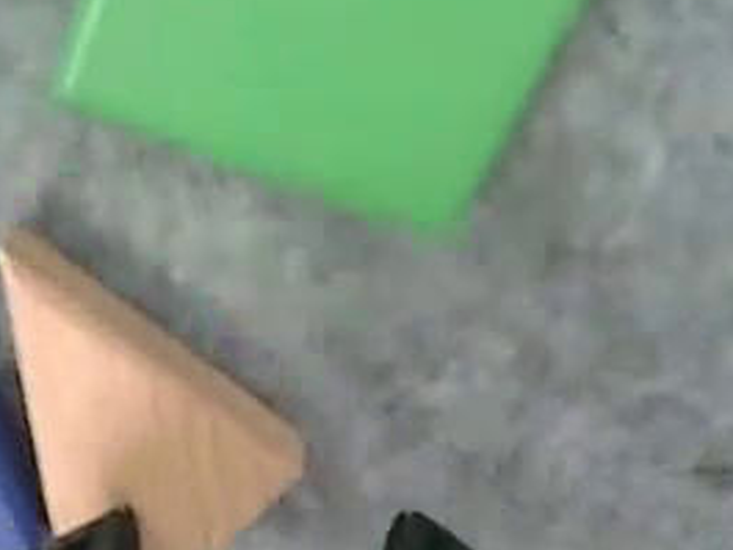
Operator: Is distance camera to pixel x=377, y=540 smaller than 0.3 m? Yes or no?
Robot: Yes.
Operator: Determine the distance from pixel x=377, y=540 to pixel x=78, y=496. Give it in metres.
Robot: 0.031 m.
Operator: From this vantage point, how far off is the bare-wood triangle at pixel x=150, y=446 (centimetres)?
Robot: 11.1 cm.
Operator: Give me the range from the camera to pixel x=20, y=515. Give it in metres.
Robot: 0.113 m.
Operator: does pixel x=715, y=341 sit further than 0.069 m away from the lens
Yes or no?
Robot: Yes.
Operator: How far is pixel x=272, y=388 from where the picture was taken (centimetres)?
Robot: 11.9 cm.
